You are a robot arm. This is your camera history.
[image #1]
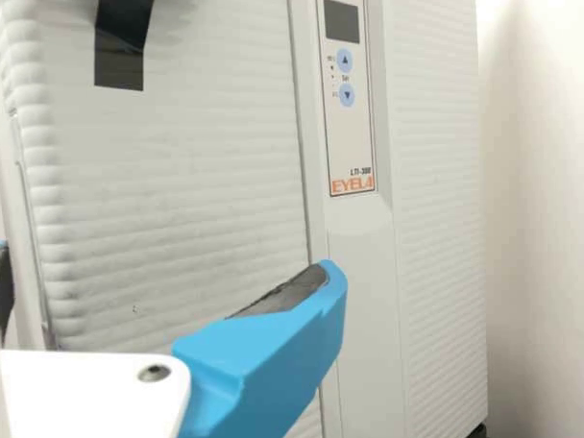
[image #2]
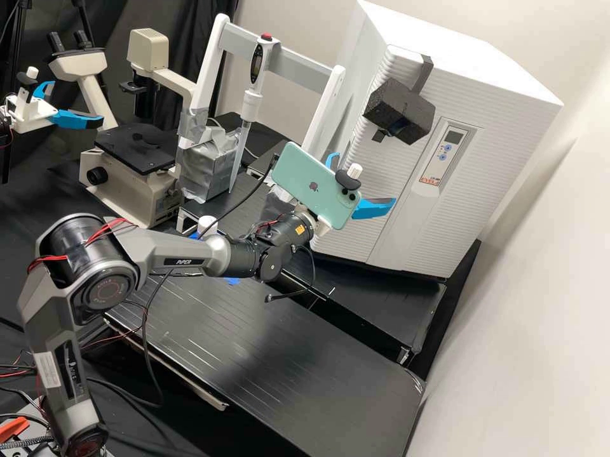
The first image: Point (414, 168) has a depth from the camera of 24.6 cm.
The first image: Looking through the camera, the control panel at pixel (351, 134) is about 21.5 cm away.
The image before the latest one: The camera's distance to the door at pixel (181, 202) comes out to 16.8 cm.
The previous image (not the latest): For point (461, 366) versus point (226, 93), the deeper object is point (461, 366).
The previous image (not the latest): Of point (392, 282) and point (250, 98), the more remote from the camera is point (392, 282).
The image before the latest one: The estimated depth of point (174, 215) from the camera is 16.7 cm.
